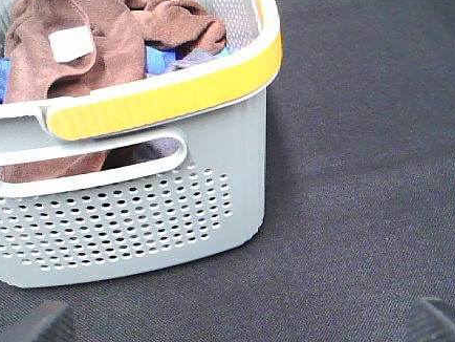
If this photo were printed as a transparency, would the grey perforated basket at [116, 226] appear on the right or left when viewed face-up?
left
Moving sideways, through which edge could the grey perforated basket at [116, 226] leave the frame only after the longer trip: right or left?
right
